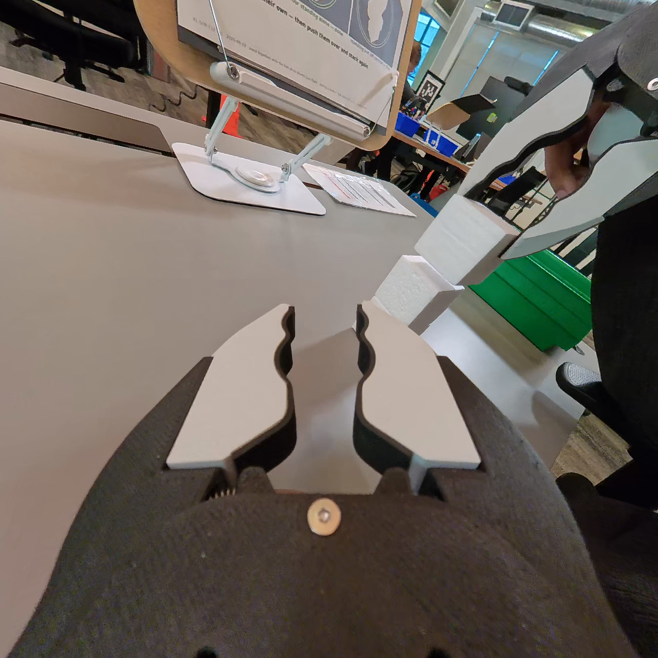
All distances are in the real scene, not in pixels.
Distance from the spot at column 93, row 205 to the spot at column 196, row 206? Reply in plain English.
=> Close to 104 mm.
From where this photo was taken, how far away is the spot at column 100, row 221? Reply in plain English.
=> 262 mm from the camera.
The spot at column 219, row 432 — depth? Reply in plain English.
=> 69 mm or so.
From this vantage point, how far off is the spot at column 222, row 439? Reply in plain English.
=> I'd estimate 68 mm.
